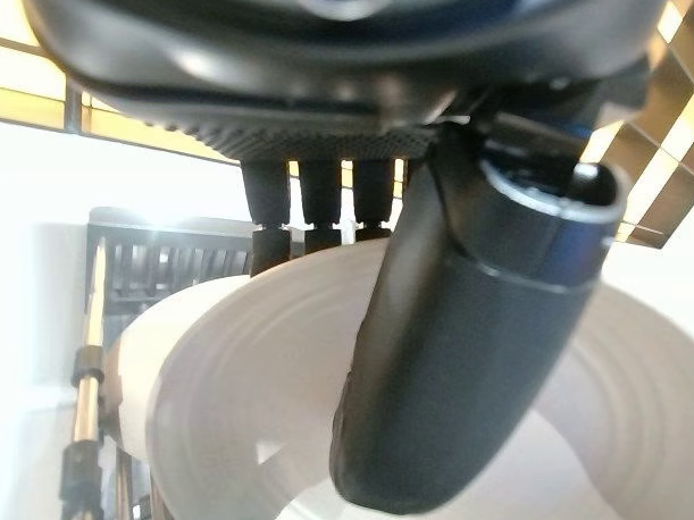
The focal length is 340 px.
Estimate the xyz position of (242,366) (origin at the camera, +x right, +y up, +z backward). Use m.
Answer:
(-0.036, -0.037, -0.120)

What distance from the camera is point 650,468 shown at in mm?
115

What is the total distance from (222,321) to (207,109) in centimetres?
6.9

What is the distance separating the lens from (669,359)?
10.1 centimetres

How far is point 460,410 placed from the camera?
0.065 meters

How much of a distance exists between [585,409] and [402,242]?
0.115m

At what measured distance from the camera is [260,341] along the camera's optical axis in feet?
0.379

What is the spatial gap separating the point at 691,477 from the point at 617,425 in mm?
27

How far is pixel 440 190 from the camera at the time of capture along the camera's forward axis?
0.055 metres

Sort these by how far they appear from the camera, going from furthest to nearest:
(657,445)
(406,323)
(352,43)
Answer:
(657,445) > (406,323) > (352,43)

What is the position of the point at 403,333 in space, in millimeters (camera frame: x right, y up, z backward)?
(10, -14, -62)

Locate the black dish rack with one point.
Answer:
[164, 263]

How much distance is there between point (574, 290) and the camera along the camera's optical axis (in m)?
0.054

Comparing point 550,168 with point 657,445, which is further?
point 657,445

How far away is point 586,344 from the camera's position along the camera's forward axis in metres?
0.113

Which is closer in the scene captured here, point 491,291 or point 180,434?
point 491,291

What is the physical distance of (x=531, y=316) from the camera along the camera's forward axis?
0.054 meters

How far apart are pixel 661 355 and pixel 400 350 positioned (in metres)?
0.096
